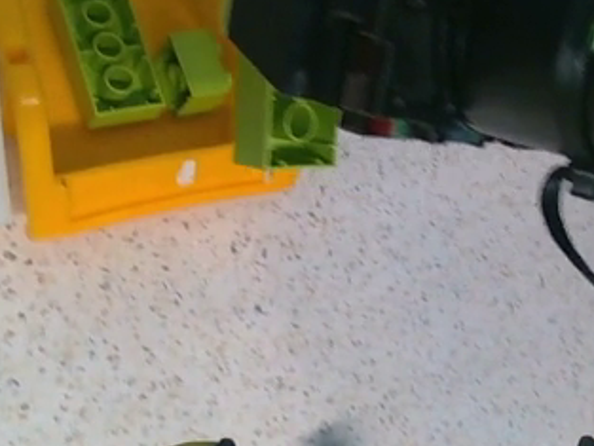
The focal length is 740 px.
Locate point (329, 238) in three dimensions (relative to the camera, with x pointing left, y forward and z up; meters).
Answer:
(-0.018, 0.393, -0.008)

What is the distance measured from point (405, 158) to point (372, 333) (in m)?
0.106

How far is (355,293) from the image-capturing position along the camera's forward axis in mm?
391

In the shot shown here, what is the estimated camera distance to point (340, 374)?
0.376m

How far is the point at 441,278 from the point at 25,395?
0.722ft

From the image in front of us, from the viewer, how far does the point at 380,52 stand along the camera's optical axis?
16.6cm

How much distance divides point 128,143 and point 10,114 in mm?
82

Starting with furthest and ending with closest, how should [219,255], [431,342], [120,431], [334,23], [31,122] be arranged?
[431,342], [219,255], [120,431], [31,122], [334,23]

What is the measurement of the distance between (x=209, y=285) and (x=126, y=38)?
0.393 feet

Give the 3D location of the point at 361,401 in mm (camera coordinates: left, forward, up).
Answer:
(-34, 377, -91)

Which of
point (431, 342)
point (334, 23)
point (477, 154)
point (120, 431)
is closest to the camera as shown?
point (334, 23)

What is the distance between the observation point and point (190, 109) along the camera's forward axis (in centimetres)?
35.7

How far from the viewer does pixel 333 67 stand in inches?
7.49

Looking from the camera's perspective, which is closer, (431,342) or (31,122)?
(31,122)

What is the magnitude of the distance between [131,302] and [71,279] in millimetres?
27

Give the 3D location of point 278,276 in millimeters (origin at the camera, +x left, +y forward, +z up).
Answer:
(8, 375, -26)

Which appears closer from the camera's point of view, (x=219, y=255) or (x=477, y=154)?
(x=219, y=255)

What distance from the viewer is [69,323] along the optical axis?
328mm

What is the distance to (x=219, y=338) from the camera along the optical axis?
13.95 inches

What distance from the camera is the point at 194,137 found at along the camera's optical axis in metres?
0.367

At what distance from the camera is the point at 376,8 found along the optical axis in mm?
162

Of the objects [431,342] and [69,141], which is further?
[431,342]
